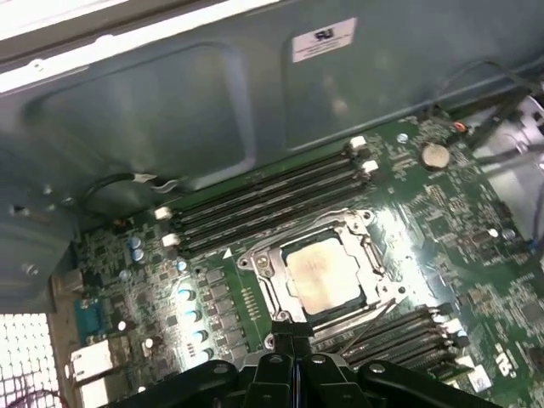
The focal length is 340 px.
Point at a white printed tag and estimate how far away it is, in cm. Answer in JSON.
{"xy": [327, 38], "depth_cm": 15.6}
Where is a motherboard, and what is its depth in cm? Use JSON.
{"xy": [378, 224], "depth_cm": 24.4}
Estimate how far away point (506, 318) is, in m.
0.223
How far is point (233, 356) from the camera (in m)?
0.222
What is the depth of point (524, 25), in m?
0.208
